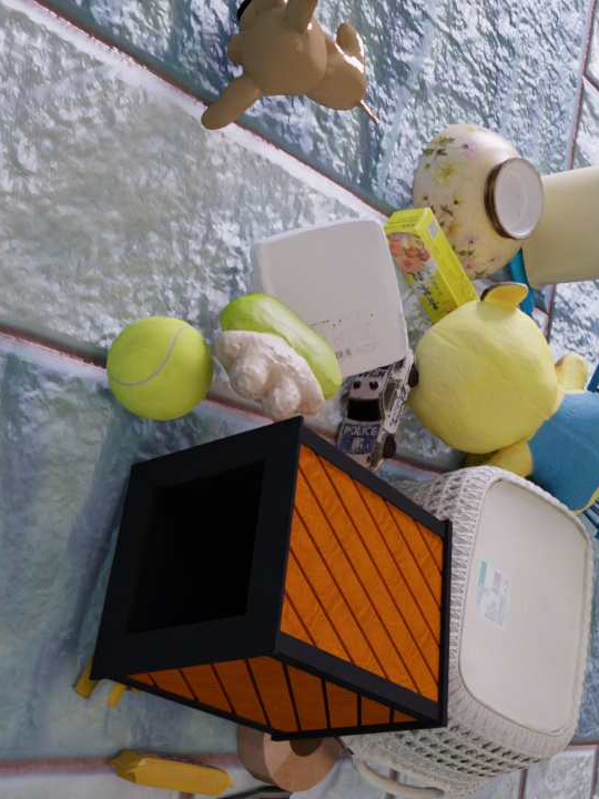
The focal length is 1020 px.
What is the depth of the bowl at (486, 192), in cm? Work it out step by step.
Edge pixels: (434, 136), (521, 247)
Real size ≈ 12.6 cm
Apparent size = √((521 - 434)² + (247 - 136)²) = 141 px
Distance from the camera = focal length × real size / apparent size = 1020 × 12.6 / 141 = 91.1 cm
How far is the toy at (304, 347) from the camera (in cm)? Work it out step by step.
Edge pixels: (226, 305), (333, 397)
Real size ≈ 8.9 cm
Apparent size = √((333 - 226)² + (397 - 305)²) = 141 px
Distance from the camera = focal length × real size / apparent size = 1020 × 8.9 / 141 = 64.4 cm
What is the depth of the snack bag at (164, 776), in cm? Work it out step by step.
Edge pixels: (110, 762), (233, 787)
Real size ≈ 8.4 cm
Apparent size = √((233 - 110)² + (787 - 762)²) = 126 px
Distance from the camera = focal length × real size / apparent size = 1020 × 8.4 / 126 = 68.0 cm
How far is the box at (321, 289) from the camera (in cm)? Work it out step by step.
Edge pixels: (313, 225), (351, 377)
Real size ≈ 11.5 cm
Apparent size = √((351 - 313)² + (377 - 225)²) = 157 px
Distance from the camera = focal length × real size / apparent size = 1020 × 11.5 / 157 = 74.7 cm
